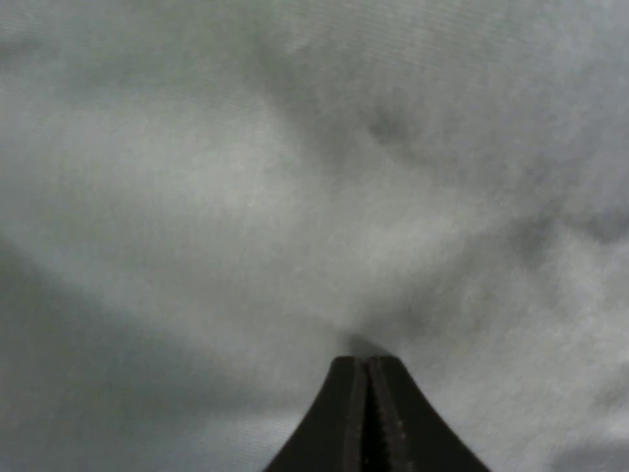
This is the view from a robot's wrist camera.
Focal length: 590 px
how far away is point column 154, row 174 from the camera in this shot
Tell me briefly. Measured from the camera, point column 154, row 174 is 10.9 cm away.
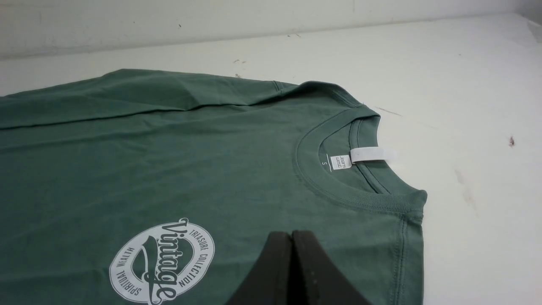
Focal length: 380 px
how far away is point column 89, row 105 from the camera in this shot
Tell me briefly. Measured from the camera, point column 89, row 105 is 54.9 cm away.
